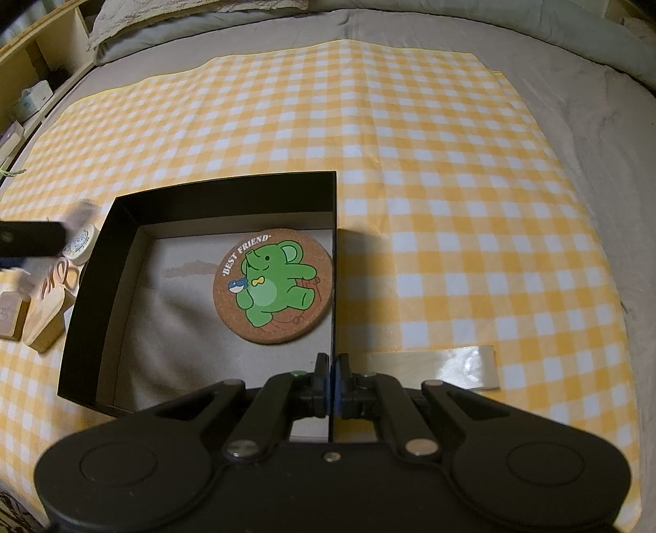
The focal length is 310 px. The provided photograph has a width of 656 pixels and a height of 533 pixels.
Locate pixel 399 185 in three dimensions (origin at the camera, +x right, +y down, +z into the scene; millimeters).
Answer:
(63, -95, 283)

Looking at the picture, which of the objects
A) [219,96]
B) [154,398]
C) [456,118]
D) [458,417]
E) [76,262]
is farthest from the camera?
[219,96]

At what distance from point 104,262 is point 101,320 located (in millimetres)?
49

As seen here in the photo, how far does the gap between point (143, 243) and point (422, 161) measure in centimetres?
30.0

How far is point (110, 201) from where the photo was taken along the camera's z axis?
31.1cm

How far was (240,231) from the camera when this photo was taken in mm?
260

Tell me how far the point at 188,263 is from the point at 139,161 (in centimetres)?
22.8

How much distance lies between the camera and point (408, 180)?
28.7cm

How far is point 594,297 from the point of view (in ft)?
0.704

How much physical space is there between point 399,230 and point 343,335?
0.105m

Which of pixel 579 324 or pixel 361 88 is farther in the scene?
pixel 361 88

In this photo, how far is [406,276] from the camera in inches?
9.45

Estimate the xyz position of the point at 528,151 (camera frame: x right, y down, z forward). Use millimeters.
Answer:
(248, -169, 306)

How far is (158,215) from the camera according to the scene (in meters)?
0.240

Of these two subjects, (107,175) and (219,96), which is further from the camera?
(219,96)

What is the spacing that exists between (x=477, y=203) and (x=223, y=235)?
244 millimetres

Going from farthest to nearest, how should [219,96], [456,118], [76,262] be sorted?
[219,96] > [456,118] > [76,262]

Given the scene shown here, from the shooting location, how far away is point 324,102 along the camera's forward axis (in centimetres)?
35.4

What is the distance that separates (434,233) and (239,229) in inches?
6.77

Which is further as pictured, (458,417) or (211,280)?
(211,280)

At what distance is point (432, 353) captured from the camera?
21.1 centimetres

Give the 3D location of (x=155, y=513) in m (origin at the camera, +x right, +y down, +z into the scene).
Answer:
(-0.029, 0.037, 0.032)

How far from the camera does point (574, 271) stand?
229mm
